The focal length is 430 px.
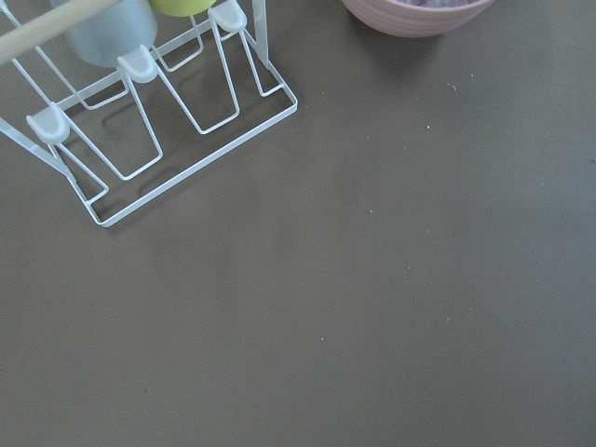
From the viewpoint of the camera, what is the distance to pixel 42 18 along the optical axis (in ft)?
0.821

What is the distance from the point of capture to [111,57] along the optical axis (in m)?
0.352

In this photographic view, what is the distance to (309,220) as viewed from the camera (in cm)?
42.6

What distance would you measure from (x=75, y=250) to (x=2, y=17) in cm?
26.6

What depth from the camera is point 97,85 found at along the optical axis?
0.434 m

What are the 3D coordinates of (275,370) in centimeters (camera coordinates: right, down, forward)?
(-2.1, 13.2, 39.6)

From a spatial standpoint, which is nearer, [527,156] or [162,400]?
[162,400]

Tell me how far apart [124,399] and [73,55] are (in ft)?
1.140

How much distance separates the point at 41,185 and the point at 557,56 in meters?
0.560

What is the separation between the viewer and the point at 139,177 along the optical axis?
427 mm

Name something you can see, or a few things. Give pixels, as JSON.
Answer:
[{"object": "wire rack", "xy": [149, 121]}]

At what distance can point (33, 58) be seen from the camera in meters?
0.446

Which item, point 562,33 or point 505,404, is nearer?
point 505,404

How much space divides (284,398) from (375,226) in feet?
0.598

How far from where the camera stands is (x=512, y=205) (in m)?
0.439

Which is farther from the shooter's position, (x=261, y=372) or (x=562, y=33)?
(x=562, y=33)

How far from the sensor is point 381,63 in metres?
0.465

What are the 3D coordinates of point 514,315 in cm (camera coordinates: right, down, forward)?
(20.8, 8.6, 41.7)
